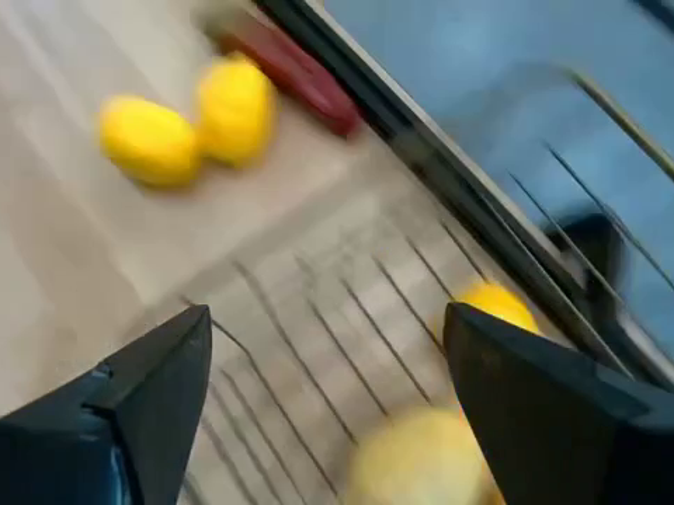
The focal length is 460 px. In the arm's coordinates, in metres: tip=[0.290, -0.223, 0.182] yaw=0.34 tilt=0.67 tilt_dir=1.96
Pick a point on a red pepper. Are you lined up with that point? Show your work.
Red pepper: at (287, 70)
Where the gripper would land, going straight down: (306, 369)
Gap right in the image ≈ -0.010 m
Gap up in the image ≈ 0.187 m
Image right, in the arm's axes = (cos(yaw), sin(yaw)) = (cos(0.34), sin(0.34)) = (0.943, 0.333)
Image up, in the arm's axes = (-sin(yaw), cos(yaw)) = (-0.333, 0.943)
Move = gap right * image right + gap up * image up = -0.010 * (0.943, 0.333) + 0.187 * (-0.333, 0.943) = (-0.072, 0.173) m
Target = tip + move = (0.290, -0.223) + (-0.072, 0.173) = (0.218, -0.050) m
Length of the move = sqrt((-0.072)^2 + 0.173^2) = 0.187 m
Lined up (within 0.02 m)? 0.187 >= 0.02, so no
